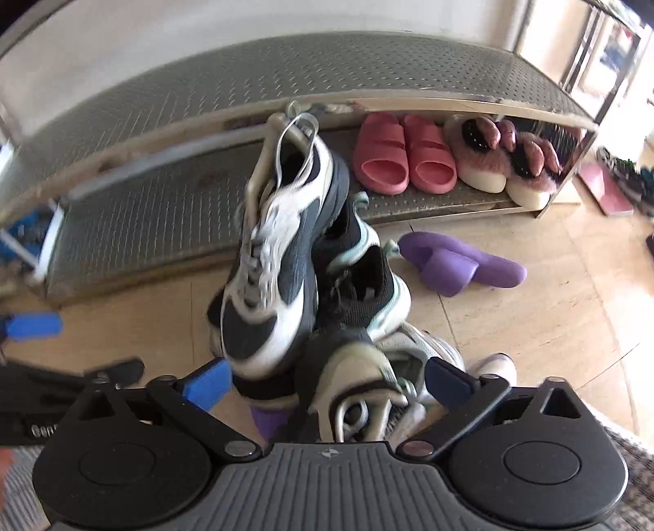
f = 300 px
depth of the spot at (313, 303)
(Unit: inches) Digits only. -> 12.0
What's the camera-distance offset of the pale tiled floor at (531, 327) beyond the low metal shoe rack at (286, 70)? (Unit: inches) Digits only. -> 5.2
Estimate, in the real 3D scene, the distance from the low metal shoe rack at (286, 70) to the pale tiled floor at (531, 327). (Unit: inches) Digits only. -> 23.4
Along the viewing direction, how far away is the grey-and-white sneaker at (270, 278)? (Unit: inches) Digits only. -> 10.4
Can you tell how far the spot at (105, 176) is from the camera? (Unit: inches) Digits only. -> 22.3
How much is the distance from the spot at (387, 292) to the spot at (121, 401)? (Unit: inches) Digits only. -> 11.3
